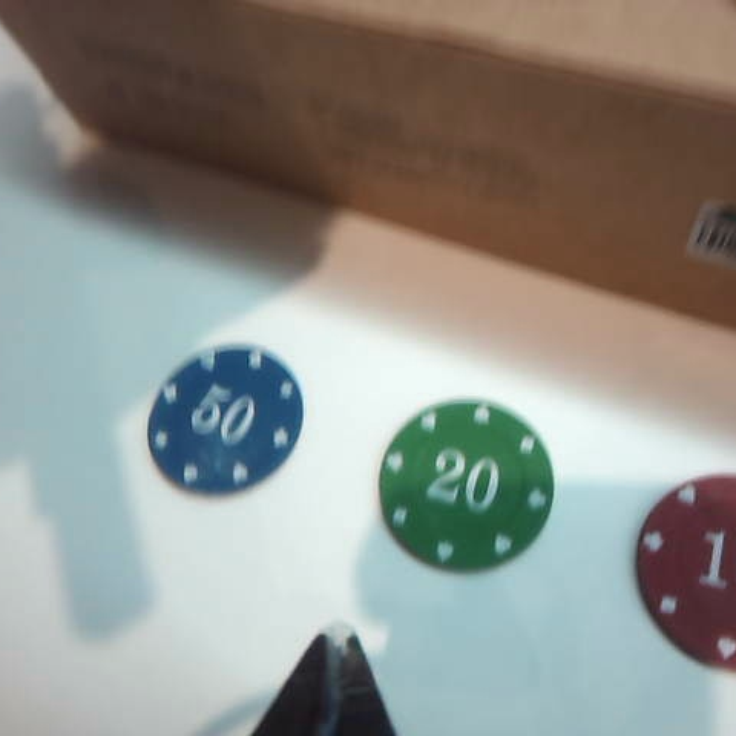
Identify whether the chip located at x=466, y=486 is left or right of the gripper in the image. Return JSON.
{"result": "right"}
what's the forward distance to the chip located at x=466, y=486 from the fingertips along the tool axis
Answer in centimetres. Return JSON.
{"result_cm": 5.5}
